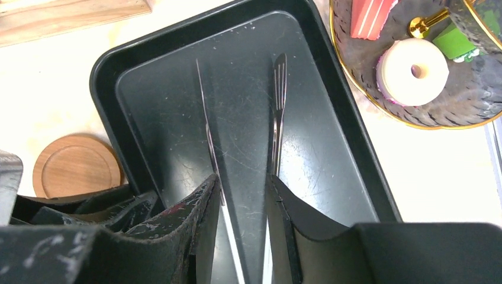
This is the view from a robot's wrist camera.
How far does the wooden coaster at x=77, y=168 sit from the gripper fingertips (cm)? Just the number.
21.3
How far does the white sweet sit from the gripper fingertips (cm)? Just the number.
22.0
